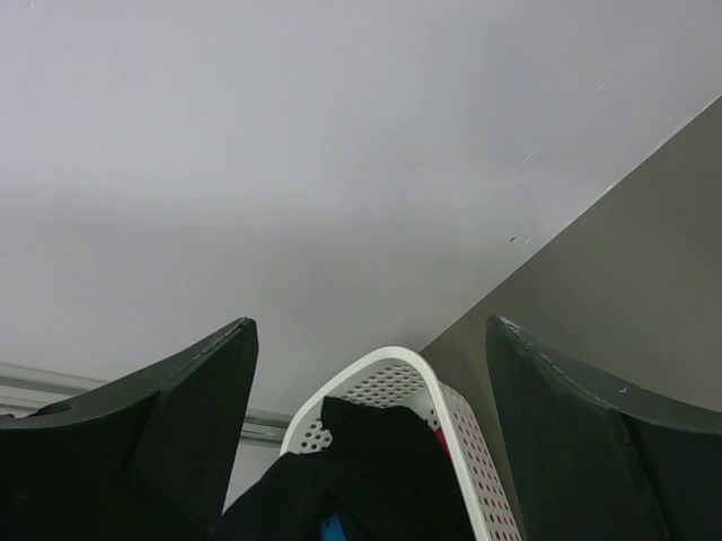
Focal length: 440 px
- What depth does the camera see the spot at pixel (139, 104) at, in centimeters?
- 25.9 cm.
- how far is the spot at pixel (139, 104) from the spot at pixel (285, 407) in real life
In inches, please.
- 14.7 in.
